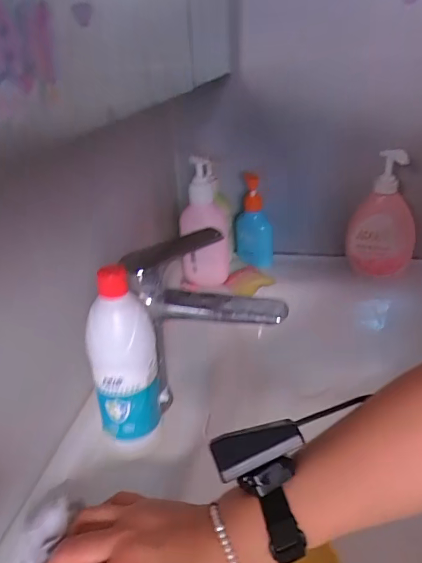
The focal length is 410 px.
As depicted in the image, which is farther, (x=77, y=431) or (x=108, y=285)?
(x=77, y=431)

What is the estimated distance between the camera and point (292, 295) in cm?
72.3

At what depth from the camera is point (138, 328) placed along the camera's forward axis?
37.8 cm

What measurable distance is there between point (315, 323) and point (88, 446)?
17.01 inches

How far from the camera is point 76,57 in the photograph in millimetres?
819

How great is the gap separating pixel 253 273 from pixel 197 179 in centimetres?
20.2

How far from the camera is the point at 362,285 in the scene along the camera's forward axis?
28.82 inches

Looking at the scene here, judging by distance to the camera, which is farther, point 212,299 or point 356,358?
point 356,358

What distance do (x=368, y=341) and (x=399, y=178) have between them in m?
0.27

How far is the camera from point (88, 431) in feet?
1.48

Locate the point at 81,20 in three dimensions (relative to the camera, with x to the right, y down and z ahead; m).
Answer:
(-0.215, -0.433, 0.687)

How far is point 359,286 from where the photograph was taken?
73.2 cm

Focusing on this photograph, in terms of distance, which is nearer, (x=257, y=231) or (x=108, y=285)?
(x=108, y=285)

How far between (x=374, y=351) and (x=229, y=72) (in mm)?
504

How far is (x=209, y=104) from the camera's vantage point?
0.70m

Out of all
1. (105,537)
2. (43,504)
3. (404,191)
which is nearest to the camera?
(105,537)

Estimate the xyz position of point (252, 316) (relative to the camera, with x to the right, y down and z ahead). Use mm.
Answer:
(39, 33, 390)

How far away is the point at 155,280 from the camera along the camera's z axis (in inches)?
15.99

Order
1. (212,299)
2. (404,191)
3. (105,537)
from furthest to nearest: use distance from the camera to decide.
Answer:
(404,191) → (212,299) → (105,537)

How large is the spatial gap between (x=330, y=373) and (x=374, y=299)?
5.90 inches

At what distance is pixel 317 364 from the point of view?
2.367 feet

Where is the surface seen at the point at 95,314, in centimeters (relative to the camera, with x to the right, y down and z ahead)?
(-10.1, 2.9, 36.2)

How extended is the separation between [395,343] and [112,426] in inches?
20.22
